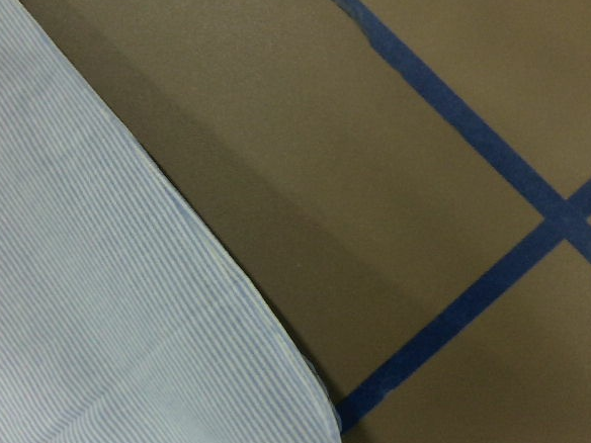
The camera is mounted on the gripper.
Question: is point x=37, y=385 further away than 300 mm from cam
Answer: no

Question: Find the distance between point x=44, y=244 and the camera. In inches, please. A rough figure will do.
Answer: Estimated at 8 in.

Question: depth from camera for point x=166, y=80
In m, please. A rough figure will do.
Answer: 0.20 m from the camera.

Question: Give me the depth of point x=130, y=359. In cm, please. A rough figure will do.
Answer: It's about 19 cm away.

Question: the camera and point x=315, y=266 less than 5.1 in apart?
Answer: no

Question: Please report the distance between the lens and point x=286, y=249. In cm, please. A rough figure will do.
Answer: 19 cm from the camera.

